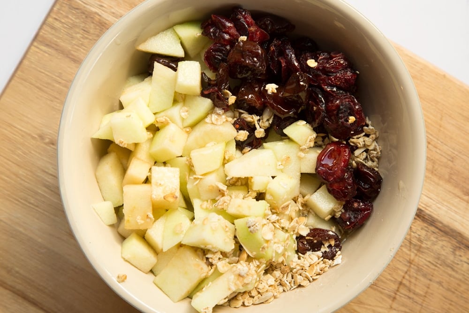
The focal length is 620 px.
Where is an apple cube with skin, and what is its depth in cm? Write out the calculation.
Location: (253, 164)
Edge pixels: (224, 168), (276, 161)
Apparent span = √((276 − 224)² + (168 − 161)²) = 52 px
Real span ≈ 2.0 cm
Distance = focal length × real span ÷ apparent span = 620 × 2.0 ÷ 52 = 23.8 cm
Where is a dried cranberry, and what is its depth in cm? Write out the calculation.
Location: (343, 116)
Edge pixels: (335, 137), (351, 95)
Apparent span = √((351 − 335)² + (137 − 95)²) = 45 px
Real span ≈ 1.7 cm
Distance = focal length × real span ÷ apparent span = 620 × 1.7 ÷ 45 = 23.4 cm
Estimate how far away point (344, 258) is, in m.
0.24
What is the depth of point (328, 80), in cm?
23.3
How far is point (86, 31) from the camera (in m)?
0.26
